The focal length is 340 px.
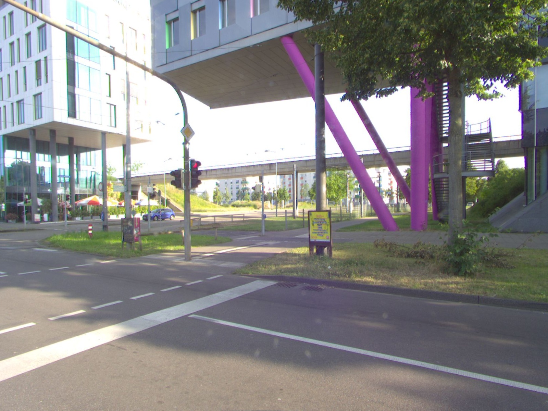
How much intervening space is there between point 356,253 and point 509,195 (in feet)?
82.0

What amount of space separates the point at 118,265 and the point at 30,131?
135 ft

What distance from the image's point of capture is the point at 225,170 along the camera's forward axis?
50878mm

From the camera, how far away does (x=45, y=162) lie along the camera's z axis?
4545 centimetres

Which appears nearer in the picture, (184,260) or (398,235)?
(184,260)

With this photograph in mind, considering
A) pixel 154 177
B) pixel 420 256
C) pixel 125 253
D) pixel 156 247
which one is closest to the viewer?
pixel 420 256

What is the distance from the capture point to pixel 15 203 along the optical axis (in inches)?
1714

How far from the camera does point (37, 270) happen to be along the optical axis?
27.2 ft

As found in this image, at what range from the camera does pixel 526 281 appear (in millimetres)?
6951

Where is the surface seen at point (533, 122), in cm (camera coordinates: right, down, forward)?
(1302, -402, 1755)

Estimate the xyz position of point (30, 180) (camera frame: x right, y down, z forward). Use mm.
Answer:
(-32701, -3239, 43958)

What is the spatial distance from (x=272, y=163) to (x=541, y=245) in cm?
3653

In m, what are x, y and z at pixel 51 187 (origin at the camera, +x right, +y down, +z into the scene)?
(-31.34, -2.44, 46.06)

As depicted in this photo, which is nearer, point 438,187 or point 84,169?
point 438,187

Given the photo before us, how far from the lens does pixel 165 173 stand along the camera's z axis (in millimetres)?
57298

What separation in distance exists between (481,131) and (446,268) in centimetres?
2318

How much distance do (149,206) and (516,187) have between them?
1757 inches

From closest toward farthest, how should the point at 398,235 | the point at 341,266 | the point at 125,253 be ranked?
the point at 341,266, the point at 125,253, the point at 398,235

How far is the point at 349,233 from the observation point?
18367mm

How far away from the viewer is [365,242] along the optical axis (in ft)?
44.4

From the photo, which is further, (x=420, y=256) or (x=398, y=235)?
(x=398, y=235)

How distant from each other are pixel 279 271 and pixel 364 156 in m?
34.7

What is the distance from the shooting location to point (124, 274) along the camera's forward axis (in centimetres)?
803
